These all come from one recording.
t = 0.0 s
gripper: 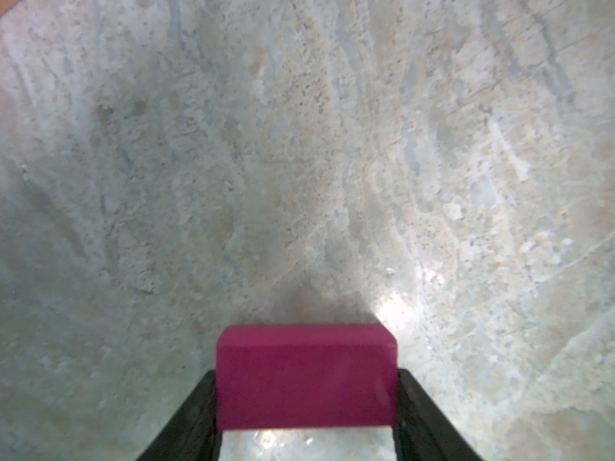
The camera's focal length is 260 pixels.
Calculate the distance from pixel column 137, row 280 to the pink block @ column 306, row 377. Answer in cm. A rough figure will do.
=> Straight-line distance, pixel column 137, row 280 to the pink block @ column 306, row 377: 7 centimetres.
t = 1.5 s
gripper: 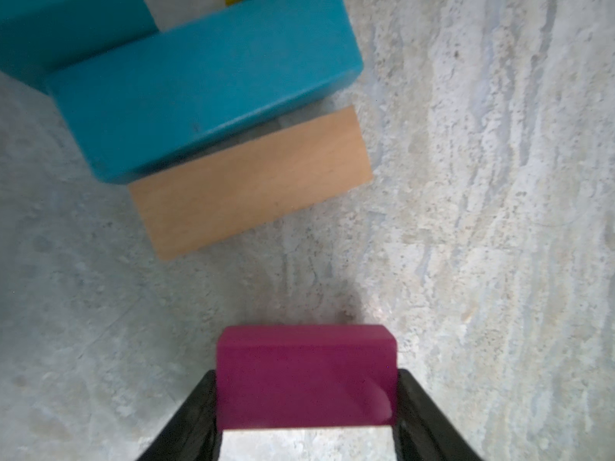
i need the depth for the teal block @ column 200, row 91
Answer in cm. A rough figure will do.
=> The z-distance from the camera to the teal block @ column 200, row 91 is 8 centimetres.
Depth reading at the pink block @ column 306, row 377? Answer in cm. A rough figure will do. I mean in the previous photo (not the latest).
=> The depth of the pink block @ column 306, row 377 is 8 centimetres.
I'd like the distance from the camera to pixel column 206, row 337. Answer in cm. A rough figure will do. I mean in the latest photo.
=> Pixel column 206, row 337 appears at a camera distance of 10 centimetres.
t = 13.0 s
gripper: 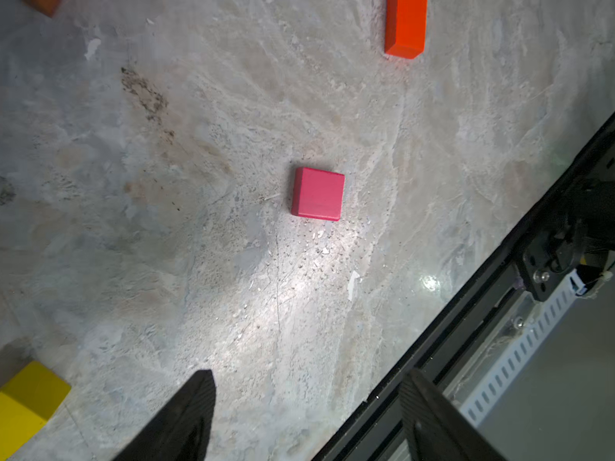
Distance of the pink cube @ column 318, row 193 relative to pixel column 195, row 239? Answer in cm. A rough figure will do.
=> Pixel column 195, row 239 and the pink cube @ column 318, row 193 sit about 8 centimetres from each other.
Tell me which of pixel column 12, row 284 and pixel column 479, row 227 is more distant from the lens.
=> Given pixel column 12, row 284 and pixel column 479, row 227, the farther one from the lens is pixel column 479, row 227.
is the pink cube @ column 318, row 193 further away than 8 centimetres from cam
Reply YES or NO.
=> YES
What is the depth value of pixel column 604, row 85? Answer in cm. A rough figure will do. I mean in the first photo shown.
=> From the lens, pixel column 604, row 85 is about 10 centimetres away.
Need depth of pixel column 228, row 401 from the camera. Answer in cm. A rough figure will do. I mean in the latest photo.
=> Judging by eye, pixel column 228, row 401 is 17 centimetres from the camera.
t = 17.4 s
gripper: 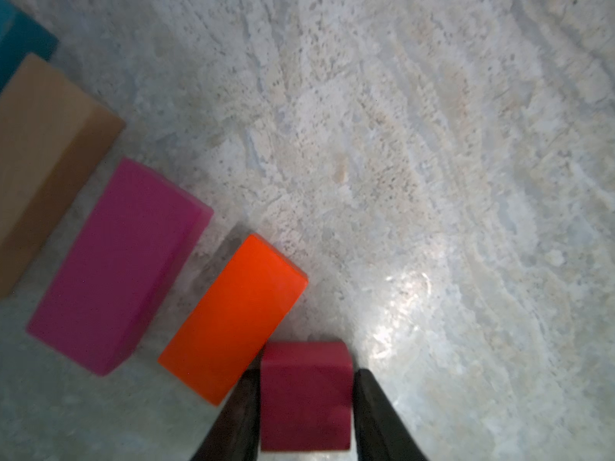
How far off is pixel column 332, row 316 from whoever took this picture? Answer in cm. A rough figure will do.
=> Pixel column 332, row 316 lies at roughly 10 centimetres from the camera.
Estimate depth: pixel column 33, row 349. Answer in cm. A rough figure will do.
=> From the lens, pixel column 33, row 349 is about 9 centimetres away.
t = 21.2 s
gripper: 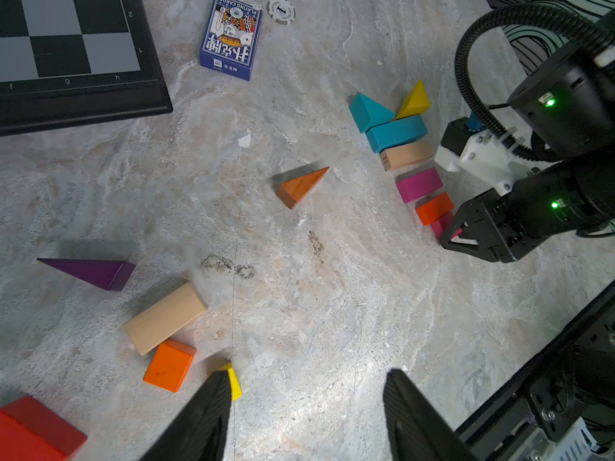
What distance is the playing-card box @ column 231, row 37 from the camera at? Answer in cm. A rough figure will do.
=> The z-distance from the camera to the playing-card box @ column 231, row 37 is 31 centimetres.
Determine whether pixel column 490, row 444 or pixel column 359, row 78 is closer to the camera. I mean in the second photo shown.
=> Checking pixel column 490, row 444 against pixel column 359, row 78, the one with less depth is pixel column 359, row 78.
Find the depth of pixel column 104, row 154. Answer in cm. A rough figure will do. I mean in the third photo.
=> Judging by eye, pixel column 104, row 154 is 14 centimetres from the camera.
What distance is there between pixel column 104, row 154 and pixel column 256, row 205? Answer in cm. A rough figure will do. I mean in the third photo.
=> In the real scene, pixel column 104, row 154 and pixel column 256, row 205 are separated by 8 centimetres, point to point.
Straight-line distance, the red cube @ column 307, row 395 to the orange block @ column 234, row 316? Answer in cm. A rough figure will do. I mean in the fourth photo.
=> A straight line from the red cube @ column 307, row 395 to the orange block @ column 234, row 316 would be 3 centimetres long.
